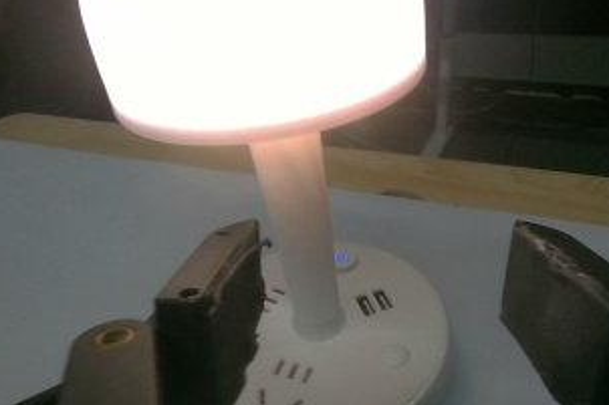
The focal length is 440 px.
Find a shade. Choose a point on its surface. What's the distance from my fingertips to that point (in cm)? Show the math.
Where the fingertips would meet: pixel (374, 254), depth ≈ 11.2 cm
Shade: pixel (234, 65), depth ≈ 9.4 cm
Ahead = object depth - fingertip depth = 9.4 - 11.2 = -1.8 cm
Right of the fingertips ≈ -3.1 cm
Down from the fingertips ≈ -4.2 cm
Straight-line distance = sqrt(ahead^2 + right^2 + down^2) = sqrt((-1.8)^2 + (-3.1)^2 + (-4.2)^2) = 5.5 cm
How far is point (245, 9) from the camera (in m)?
0.090
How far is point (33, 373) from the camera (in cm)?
22.5
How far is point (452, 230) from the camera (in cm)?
29.4
